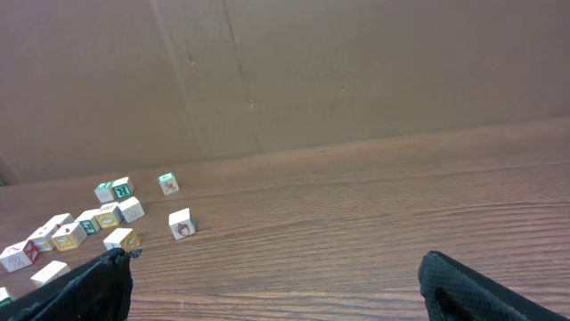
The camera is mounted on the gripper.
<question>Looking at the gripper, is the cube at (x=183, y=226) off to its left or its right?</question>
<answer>Left, no doubt.</answer>
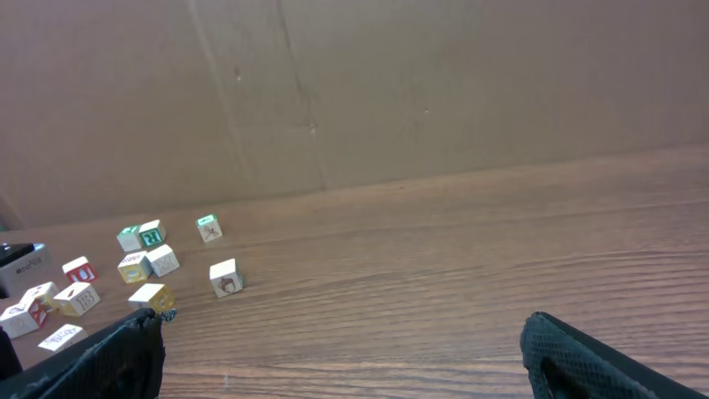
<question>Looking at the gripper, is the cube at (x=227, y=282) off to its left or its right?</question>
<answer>Left, no doubt.</answer>
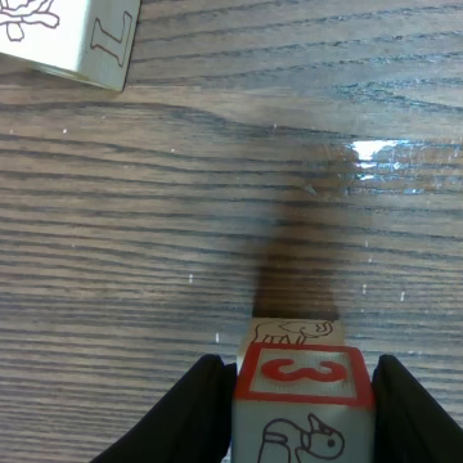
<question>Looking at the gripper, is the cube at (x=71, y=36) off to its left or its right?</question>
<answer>Left, no doubt.</answer>
